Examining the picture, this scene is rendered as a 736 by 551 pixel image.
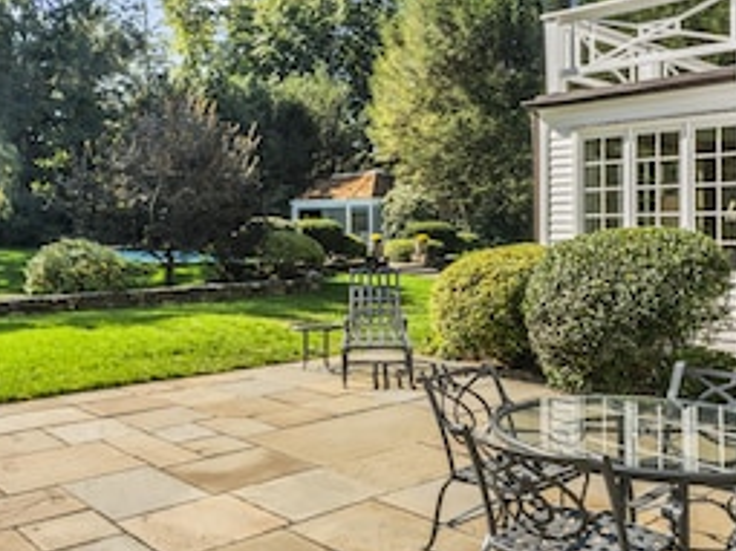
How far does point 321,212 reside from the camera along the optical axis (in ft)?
97.9

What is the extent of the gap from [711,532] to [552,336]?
10.6 feet

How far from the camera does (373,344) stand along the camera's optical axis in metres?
8.14

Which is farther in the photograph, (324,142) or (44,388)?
(324,142)

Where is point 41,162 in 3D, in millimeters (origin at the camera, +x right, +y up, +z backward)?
(-11726, 4043, -28028)

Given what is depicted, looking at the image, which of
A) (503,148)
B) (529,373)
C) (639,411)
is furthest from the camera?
(503,148)

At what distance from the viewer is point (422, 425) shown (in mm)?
6545

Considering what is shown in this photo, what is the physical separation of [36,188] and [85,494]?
73.2ft

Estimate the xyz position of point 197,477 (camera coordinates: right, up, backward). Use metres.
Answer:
(-1.11, -1.28, -5.18)

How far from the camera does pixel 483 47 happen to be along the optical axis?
23335mm

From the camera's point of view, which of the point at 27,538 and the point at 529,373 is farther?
the point at 529,373

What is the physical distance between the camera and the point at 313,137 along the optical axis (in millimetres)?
30098

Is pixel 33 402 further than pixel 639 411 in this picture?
Yes

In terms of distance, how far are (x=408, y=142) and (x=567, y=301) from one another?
17.0m

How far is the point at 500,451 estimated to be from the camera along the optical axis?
3427 millimetres

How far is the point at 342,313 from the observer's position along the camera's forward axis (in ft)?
45.8

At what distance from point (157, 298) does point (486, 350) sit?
305 inches

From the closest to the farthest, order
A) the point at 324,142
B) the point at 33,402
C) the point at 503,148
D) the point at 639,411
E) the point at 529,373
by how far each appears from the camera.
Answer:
1. the point at 639,411
2. the point at 33,402
3. the point at 529,373
4. the point at 503,148
5. the point at 324,142

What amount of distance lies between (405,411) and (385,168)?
25.5m

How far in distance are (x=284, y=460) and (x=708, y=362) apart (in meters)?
3.99

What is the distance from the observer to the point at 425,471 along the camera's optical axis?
536 cm

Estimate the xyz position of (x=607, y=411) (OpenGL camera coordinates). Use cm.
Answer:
(111, -63, -402)

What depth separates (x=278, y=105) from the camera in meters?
29.1
